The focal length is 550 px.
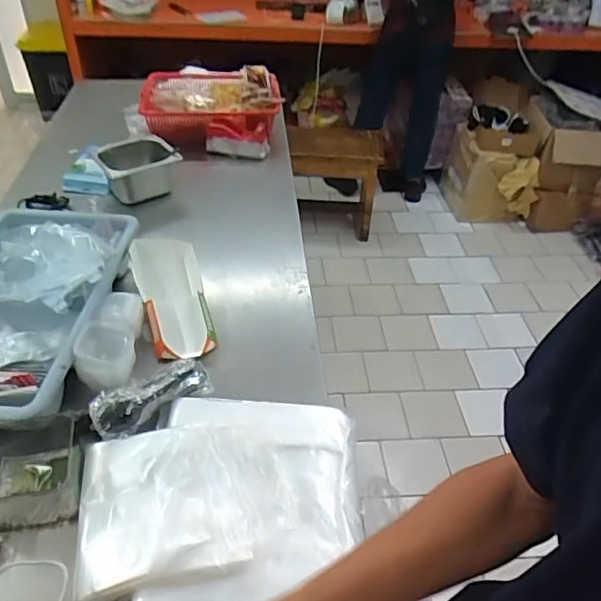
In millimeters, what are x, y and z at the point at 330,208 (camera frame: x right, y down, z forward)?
(155, -469, 2812)

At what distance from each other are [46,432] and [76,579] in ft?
0.824

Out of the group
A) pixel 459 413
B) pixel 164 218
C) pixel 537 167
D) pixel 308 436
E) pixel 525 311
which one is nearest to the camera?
pixel 308 436

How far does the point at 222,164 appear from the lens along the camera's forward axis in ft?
5.005

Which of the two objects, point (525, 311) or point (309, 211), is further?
point (309, 211)

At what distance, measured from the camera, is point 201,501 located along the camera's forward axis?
69.1cm

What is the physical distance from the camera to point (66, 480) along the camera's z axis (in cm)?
73.7

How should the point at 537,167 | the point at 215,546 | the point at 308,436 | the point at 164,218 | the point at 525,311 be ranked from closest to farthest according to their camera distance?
the point at 215,546 → the point at 308,436 → the point at 164,218 → the point at 525,311 → the point at 537,167

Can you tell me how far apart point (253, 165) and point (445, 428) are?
110.6 centimetres

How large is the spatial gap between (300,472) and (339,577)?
0.334 m

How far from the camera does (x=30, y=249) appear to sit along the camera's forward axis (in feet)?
3.425

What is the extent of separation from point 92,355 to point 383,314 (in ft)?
5.440

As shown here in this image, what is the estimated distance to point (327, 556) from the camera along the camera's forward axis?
0.704m

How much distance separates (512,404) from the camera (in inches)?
17.82

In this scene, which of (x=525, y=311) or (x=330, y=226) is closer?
(x=525, y=311)

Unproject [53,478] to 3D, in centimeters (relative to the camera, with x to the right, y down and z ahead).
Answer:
(-33.8, 24.3, 75.3)

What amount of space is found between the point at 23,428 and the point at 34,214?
0.531 meters

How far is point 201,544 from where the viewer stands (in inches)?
26.09

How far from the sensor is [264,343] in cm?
100.3

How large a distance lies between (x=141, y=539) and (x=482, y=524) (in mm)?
416

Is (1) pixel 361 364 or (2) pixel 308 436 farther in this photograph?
(1) pixel 361 364

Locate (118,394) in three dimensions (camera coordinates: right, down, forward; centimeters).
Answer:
(-26.4, 13.6, 80.0)

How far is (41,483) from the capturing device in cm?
74.7
